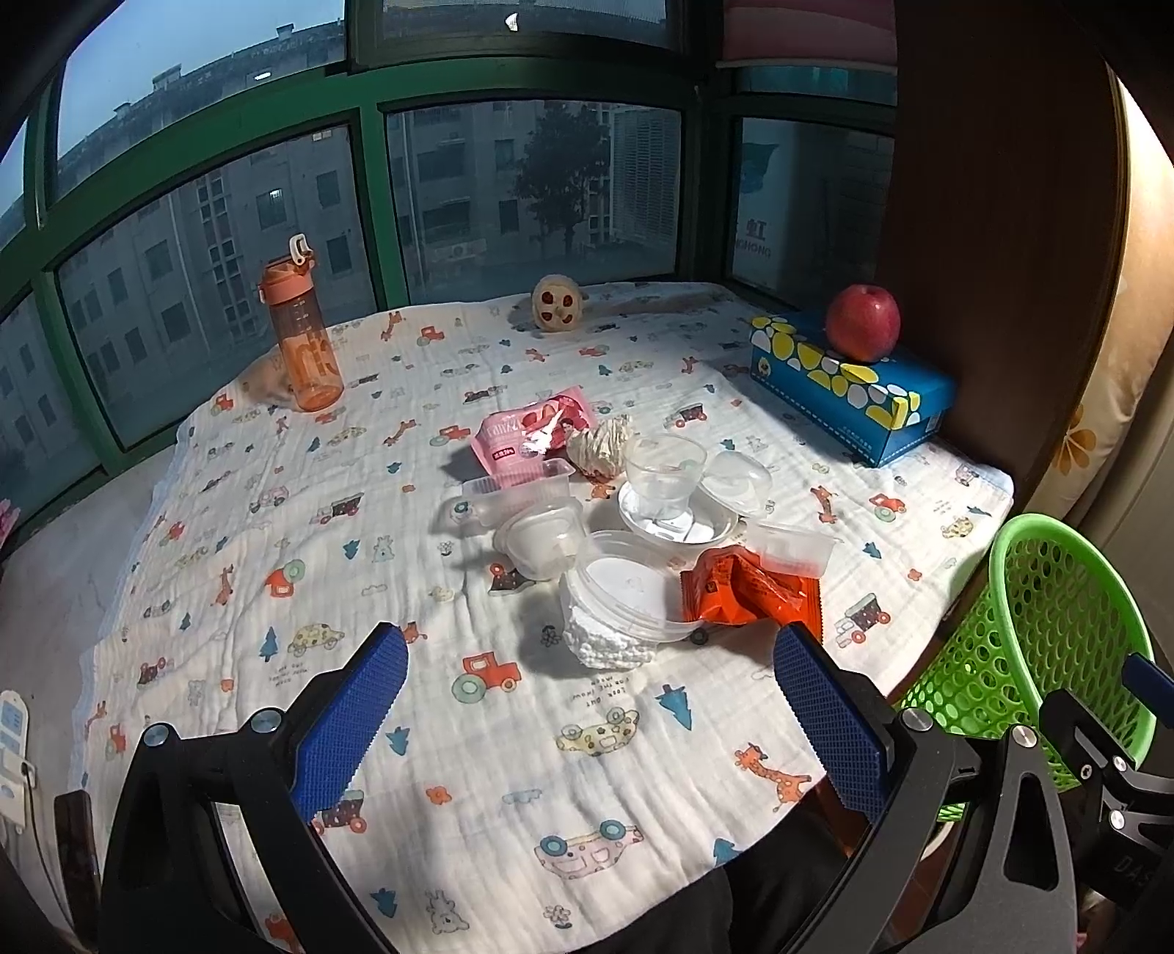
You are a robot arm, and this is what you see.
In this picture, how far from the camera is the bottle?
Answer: 41.3 cm
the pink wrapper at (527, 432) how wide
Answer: 4.9 cm
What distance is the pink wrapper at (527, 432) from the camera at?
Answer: 41.5 cm
